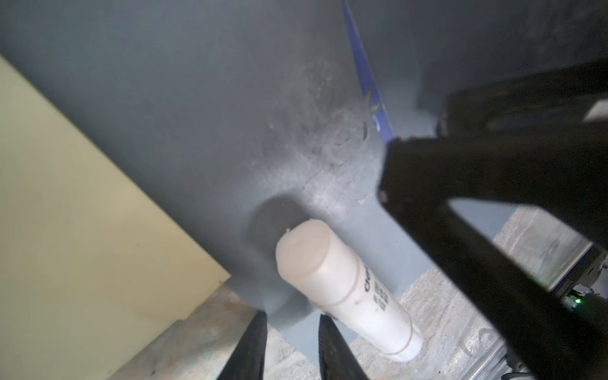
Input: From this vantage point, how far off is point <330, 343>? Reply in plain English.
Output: About 0.077 m from the camera.
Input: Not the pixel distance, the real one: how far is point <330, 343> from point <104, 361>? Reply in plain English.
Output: About 0.077 m.
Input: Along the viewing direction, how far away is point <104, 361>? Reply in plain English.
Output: 0.071 m from the camera.
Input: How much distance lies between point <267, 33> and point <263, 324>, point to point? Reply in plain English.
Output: The distance is about 0.095 m.
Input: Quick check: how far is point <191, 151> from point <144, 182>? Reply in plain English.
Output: It's about 0.015 m.
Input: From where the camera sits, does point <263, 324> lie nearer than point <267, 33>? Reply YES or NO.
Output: NO.
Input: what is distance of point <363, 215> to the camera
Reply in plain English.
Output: Somewhere near 0.098 m.
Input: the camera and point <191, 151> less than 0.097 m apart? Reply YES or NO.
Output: YES.
